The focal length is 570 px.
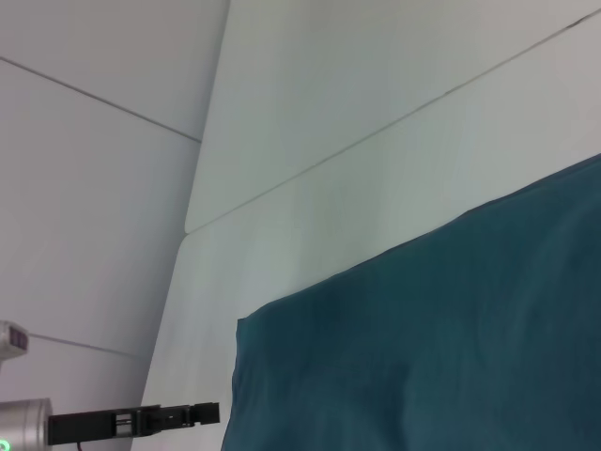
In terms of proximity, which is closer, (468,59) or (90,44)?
(468,59)

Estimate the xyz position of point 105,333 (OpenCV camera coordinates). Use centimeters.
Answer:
(-32.6, 17.1, 93.1)

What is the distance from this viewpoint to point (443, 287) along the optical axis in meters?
0.411

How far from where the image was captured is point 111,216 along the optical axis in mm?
959

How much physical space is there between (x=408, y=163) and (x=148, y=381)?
1.950 feet

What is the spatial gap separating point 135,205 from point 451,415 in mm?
744

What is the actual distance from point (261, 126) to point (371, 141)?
0.293 meters

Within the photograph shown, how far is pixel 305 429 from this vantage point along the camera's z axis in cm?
49.3

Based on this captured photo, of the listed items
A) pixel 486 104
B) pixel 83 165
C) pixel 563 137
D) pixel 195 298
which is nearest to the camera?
pixel 563 137

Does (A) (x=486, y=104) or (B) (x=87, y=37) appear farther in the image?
(B) (x=87, y=37)

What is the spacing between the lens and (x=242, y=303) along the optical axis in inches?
26.95

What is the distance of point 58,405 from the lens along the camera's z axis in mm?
878

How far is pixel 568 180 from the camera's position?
0.344m

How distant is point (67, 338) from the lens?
0.901 meters

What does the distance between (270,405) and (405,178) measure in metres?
0.256

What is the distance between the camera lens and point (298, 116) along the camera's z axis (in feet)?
2.345

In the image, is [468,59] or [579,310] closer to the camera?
[579,310]

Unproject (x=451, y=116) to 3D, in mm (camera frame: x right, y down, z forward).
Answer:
(117, -91, 463)

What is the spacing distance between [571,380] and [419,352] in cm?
12.1

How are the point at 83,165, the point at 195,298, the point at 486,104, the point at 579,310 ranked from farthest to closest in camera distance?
the point at 83,165
the point at 195,298
the point at 486,104
the point at 579,310

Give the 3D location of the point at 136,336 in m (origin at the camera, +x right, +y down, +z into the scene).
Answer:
(-0.283, 0.182, 0.956)

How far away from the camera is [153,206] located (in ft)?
3.278

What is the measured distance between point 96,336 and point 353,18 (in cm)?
62.9
